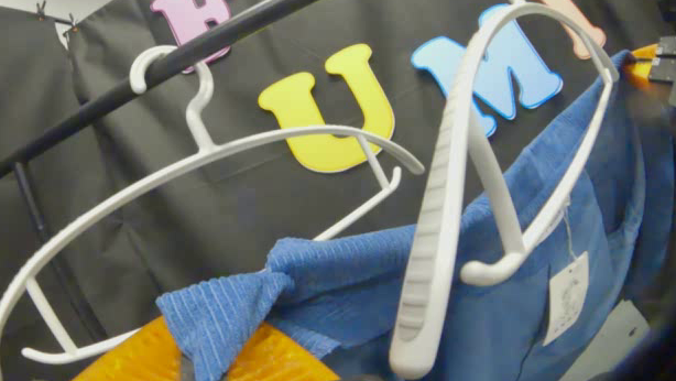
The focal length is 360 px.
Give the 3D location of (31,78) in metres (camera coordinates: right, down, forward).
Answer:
(-0.870, -0.344, 0.677)

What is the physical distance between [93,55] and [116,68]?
0.128 meters

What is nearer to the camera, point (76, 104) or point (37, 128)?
point (37, 128)

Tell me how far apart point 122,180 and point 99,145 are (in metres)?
0.149

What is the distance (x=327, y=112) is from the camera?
88.5cm

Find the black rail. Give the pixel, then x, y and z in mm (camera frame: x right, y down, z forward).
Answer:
[269, 13], at (-40, -134, 207)

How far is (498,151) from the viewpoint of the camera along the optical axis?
0.825m

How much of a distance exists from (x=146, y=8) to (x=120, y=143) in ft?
1.706

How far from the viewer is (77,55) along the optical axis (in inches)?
33.40

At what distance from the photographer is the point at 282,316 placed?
0.146 metres

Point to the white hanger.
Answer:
[455,159]

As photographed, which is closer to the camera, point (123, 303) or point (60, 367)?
point (60, 367)

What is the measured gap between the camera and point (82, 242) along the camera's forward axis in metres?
0.718

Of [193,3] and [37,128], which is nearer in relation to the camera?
[37,128]

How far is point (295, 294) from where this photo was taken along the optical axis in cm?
14.9

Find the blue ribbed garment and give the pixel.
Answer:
(489, 294)

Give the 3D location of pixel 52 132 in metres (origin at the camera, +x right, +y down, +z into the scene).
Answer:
(-0.247, -0.049, 0.229)

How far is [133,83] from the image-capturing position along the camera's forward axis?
20.9cm

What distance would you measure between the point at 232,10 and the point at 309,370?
1035 millimetres

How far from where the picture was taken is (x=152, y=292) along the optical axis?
853mm
